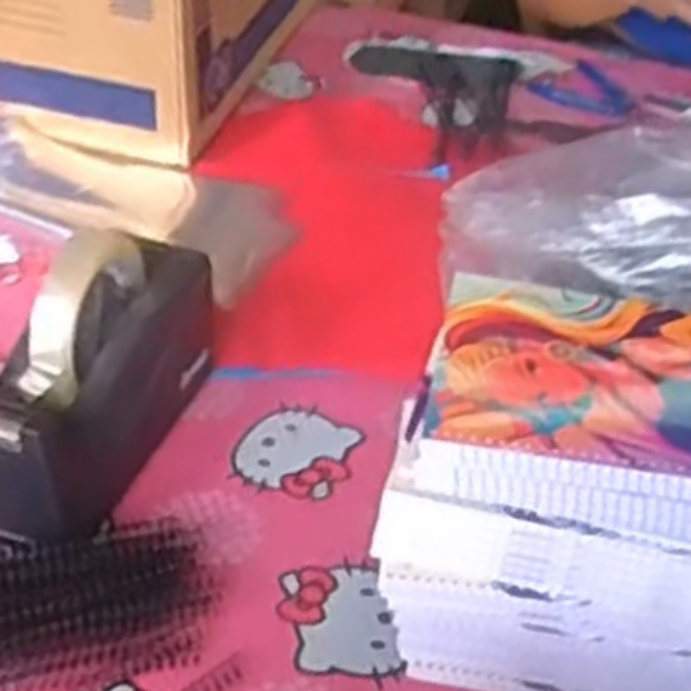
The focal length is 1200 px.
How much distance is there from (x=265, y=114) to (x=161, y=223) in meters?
0.163

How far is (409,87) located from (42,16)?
0.366 metres

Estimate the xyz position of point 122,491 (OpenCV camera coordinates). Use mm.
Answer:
(-130, 86, 703)

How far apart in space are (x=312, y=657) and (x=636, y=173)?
0.414 meters

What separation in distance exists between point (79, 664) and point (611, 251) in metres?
0.378

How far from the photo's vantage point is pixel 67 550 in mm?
656

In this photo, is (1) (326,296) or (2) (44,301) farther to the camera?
(1) (326,296)

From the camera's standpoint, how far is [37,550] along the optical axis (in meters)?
0.658

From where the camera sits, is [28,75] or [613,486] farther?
[28,75]

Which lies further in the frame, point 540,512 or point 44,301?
point 44,301

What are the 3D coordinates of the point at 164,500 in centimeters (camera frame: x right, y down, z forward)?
(-10.8, 9.3, 71.3)

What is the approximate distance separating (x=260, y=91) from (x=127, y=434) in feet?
1.834

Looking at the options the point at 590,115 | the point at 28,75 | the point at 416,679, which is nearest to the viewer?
the point at 416,679

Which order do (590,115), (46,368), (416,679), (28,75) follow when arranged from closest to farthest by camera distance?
(416,679), (46,368), (28,75), (590,115)

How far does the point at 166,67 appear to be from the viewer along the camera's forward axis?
3.298 ft

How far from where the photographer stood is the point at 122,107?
1.049 m

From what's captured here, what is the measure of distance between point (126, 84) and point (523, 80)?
0.444m

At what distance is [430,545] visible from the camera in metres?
0.572

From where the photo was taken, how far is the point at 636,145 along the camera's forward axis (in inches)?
32.63

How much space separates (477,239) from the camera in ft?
2.513

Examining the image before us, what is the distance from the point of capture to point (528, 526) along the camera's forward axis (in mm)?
560

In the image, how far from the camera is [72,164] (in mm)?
1065

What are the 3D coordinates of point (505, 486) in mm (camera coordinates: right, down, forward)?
(75, 66, 555)
